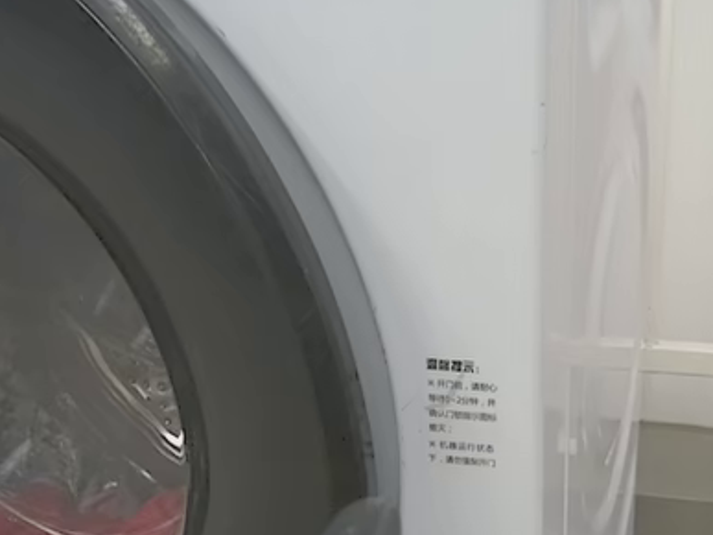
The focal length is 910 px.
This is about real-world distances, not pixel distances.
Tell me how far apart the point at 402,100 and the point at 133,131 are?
9.1 cm

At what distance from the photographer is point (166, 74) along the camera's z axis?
317 millimetres

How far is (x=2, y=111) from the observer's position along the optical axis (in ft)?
1.233

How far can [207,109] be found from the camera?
31.7 centimetres

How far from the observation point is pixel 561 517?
14.72 inches

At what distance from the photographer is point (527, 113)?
0.312m

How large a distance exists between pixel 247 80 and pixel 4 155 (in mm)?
151

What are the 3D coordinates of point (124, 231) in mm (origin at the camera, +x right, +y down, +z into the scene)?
(-84, -12, 360)

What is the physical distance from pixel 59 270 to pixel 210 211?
18.5 centimetres

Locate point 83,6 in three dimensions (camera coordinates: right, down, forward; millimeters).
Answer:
(-85, -83, 324)

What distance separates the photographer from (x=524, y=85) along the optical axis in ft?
1.019

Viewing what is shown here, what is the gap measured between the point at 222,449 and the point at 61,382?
0.186 meters

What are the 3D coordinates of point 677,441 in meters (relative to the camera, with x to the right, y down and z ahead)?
(0.420, 0.228, 1.123)

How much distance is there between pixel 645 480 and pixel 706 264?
0.913 feet

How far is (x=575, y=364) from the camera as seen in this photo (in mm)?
372

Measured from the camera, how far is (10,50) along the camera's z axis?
0.355 metres

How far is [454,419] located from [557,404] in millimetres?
42

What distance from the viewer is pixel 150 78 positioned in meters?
0.318
